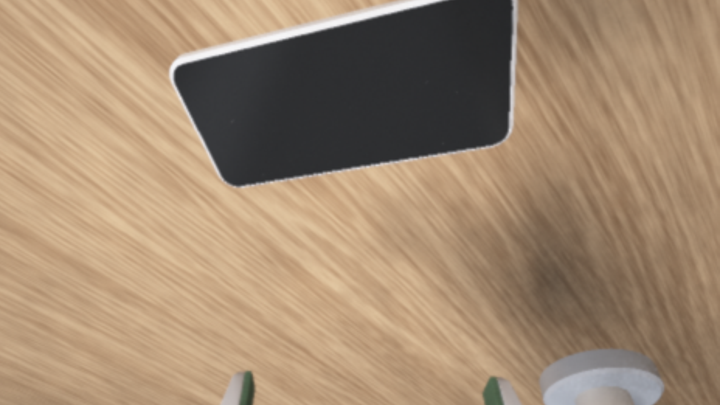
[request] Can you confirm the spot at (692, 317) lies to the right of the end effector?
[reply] Yes.
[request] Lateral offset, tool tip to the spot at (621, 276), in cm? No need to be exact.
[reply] 18 centimetres right.
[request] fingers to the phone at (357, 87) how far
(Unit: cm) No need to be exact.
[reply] 15 centimetres.
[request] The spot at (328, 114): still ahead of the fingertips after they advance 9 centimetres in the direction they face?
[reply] Yes.
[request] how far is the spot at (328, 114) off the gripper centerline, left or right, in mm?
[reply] 14 millimetres left.
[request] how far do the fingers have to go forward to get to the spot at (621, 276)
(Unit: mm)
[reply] 154 millimetres.
